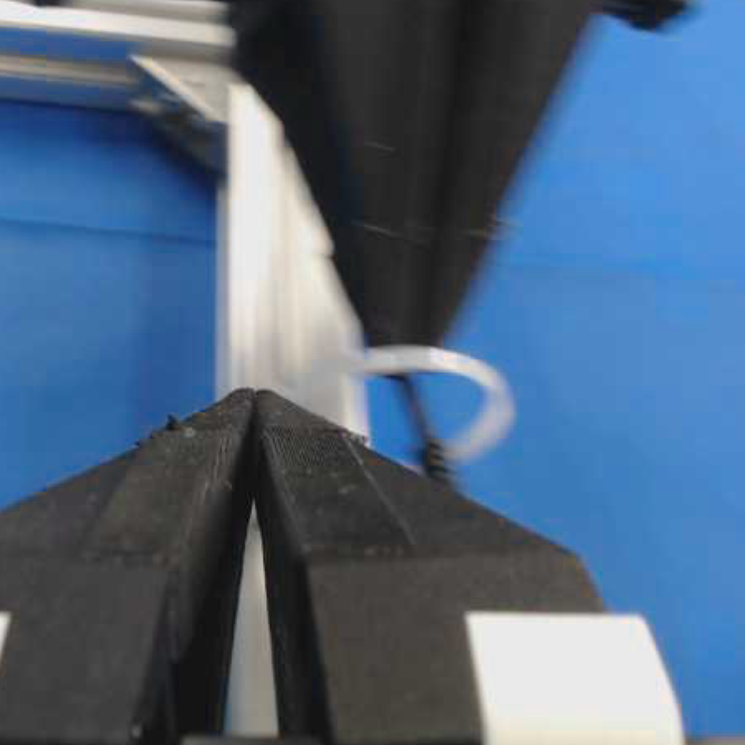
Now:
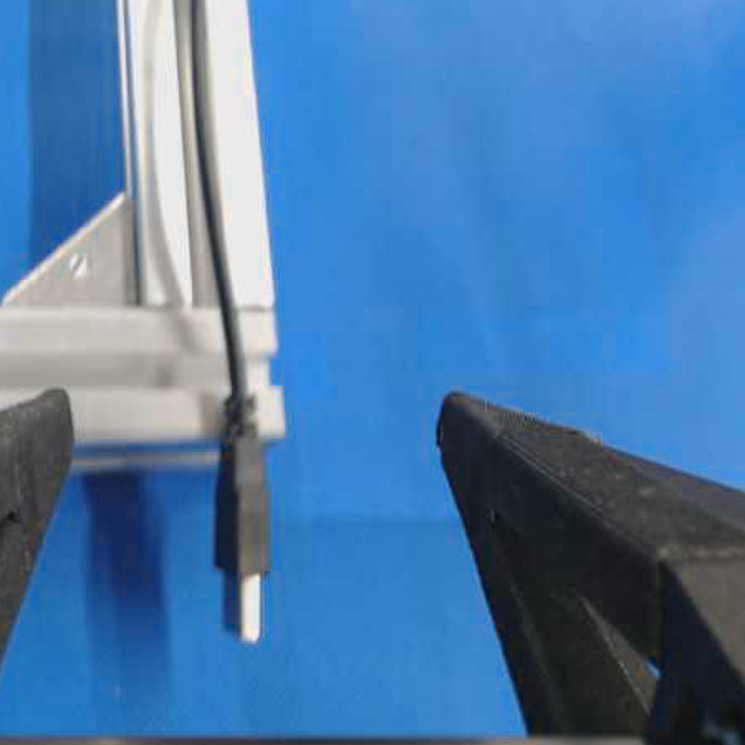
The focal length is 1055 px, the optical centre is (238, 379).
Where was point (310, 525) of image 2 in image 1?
out of view
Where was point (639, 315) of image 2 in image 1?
out of view
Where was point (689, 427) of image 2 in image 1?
out of view
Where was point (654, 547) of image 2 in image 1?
on the gripper
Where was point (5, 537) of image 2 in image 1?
on the gripper
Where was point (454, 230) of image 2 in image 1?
out of view
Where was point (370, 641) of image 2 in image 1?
out of view
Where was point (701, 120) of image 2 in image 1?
out of view
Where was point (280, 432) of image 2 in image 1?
out of view
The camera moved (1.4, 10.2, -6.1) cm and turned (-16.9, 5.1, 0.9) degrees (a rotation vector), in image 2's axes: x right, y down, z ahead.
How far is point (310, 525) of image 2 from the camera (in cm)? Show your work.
In image 1: out of view, so can't triangulate
Estimated depth ≈ 24.9 cm
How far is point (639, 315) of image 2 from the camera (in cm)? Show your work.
In image 1: out of view, so can't triangulate
Estimated depth ≈ 29.3 cm
